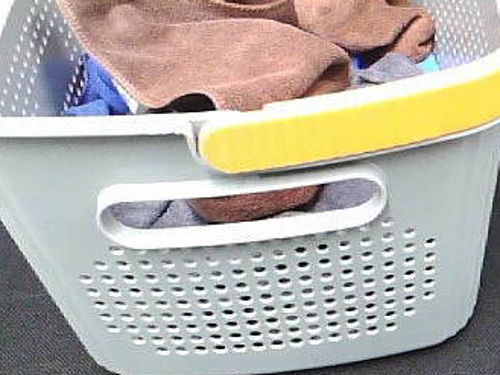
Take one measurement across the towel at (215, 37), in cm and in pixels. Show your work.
Actual span ≈ 13.5 cm
Edges: (78, 37), (318, 37)
Apparent span = 318 - 78 = 240 px
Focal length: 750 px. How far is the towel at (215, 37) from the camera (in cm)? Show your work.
Depth = focal length * actual span / apparent span = 750 * 13.5 / 240 = 42.2 cm
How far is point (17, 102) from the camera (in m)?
0.404
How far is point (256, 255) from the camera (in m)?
0.342
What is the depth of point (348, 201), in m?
0.335
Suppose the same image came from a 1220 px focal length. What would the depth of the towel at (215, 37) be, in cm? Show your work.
Depth = focal length * actual span / apparent span = 1220 * 13.5 / 240 = 68.6 cm
